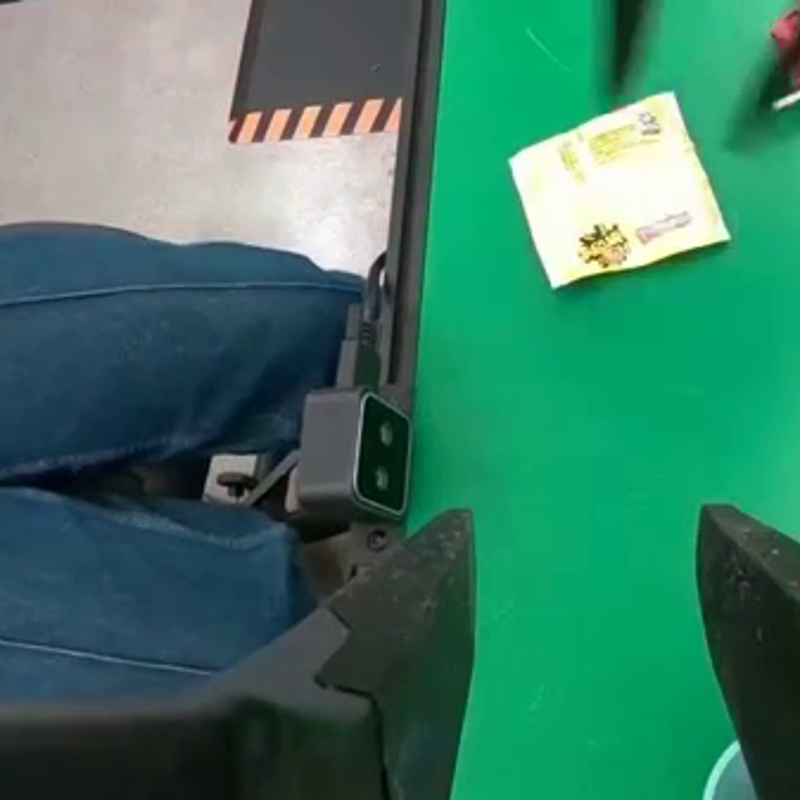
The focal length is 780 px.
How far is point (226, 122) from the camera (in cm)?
141.1
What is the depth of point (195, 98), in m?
1.447
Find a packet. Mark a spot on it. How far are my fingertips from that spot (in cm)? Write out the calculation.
Where the fingertips would meet: pixel (584, 557), depth ≈ 10.9 cm
Packet: pixel (620, 205), depth ≈ 33.9 cm
Forward = object depth − fingertip depth = 33.9 − 10.9 = 23.0 cm
Right of the fingertips ≈ 3.8 cm
Down from the fingertips ≈ -11.5 cm
Distance = √(forward² + right² + down²) = √(23.0² + 3.8² + (-11.5)²) = 26.0 cm
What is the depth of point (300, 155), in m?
1.344
